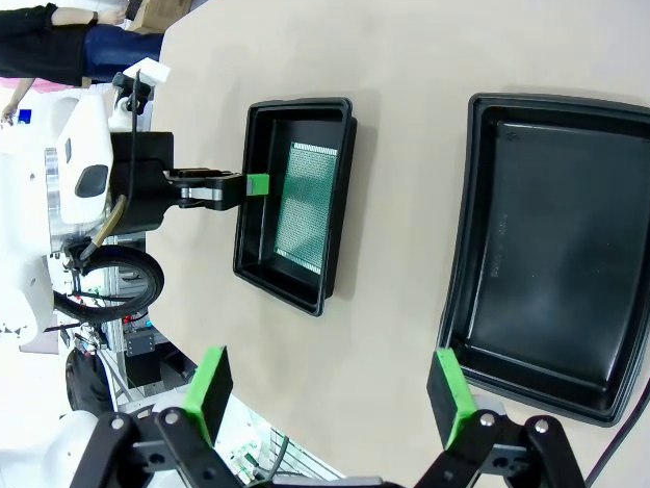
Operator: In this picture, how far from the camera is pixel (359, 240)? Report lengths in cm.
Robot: 32.5 cm
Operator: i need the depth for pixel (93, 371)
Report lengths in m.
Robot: 1.438 m
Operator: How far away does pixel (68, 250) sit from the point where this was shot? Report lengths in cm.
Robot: 24.0 cm
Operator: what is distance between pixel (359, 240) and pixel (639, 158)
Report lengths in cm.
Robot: 23.4 cm
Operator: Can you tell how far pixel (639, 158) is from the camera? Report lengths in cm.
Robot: 16.7 cm
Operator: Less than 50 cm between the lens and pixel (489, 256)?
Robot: yes
